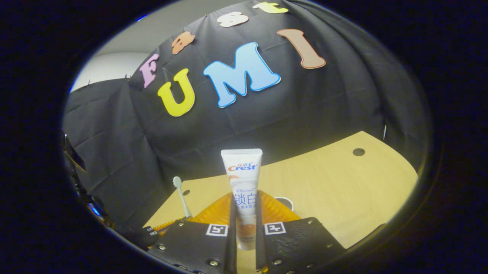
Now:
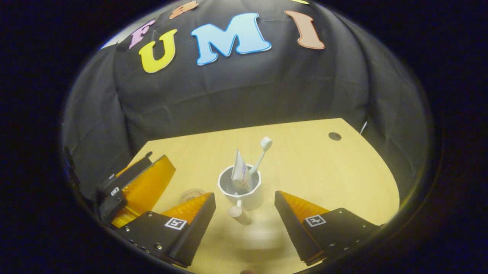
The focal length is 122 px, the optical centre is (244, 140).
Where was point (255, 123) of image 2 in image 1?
[284, 155]
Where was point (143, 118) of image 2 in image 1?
[176, 159]
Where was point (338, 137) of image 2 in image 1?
[362, 152]
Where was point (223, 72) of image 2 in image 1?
[245, 112]
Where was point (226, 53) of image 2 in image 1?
[243, 93]
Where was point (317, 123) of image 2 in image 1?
[341, 143]
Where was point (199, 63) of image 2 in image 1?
[220, 105]
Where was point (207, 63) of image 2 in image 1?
[228, 105]
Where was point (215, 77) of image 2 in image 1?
[239, 118]
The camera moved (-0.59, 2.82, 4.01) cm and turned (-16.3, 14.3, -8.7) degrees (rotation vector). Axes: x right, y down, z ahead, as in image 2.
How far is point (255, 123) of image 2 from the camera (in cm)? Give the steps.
In image 1: (284, 155)
Lens distortion: small
Without the rotation = (284, 155) rotated by (16.3, -14.3, 8.7) degrees = (252, 123)
Shift in x = 252 - 255 = -3 px, too small to triangulate
Depth by eye: about 58.3 cm
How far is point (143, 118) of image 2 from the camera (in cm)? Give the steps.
In image 1: (176, 159)
Lens distortion: too large to triangulate
Depth by eye: about 58.3 cm
